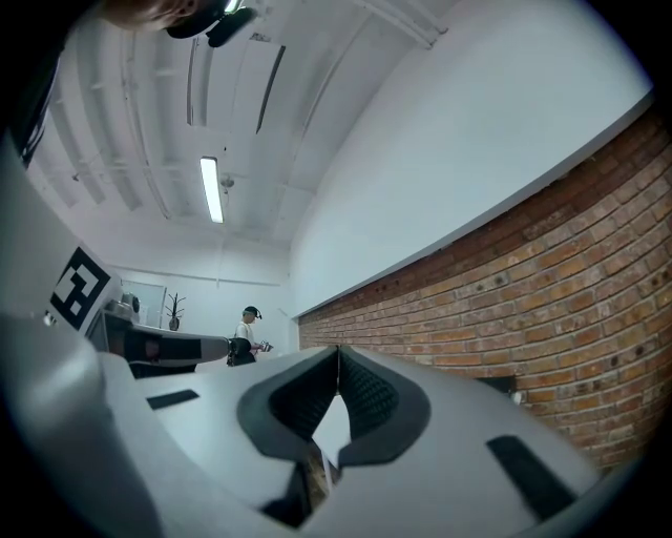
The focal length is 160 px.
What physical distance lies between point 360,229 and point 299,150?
4.936 ft

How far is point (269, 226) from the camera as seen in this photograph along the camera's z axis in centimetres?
317.5

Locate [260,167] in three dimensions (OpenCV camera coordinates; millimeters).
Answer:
(-1097, -1440, 1913)

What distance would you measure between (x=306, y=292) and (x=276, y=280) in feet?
4.588

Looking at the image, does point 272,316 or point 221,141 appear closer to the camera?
point 221,141

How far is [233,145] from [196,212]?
2.038m

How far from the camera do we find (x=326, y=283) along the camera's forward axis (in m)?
1.602

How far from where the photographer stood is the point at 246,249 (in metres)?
3.263

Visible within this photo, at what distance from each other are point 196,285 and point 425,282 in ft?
12.223

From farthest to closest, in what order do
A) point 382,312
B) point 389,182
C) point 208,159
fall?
point 208,159
point 382,312
point 389,182

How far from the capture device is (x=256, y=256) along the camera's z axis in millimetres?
3308

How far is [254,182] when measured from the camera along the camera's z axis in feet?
6.957

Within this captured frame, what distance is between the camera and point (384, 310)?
1.039 meters

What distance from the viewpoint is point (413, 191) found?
0.734 meters

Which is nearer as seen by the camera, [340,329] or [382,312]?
[382,312]

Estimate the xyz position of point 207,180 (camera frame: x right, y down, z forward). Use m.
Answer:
(-1.706, -1.156, 1.571)

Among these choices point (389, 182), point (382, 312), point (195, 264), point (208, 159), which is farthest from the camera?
point (195, 264)

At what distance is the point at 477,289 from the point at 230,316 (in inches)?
135.62

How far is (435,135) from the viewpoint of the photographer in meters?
0.587

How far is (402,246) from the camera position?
0.780 meters

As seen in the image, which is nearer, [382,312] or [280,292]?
[382,312]

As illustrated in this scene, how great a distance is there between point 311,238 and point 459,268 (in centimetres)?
193.9

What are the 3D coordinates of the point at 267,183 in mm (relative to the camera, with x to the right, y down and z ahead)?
(-1100, -1327, 2181)
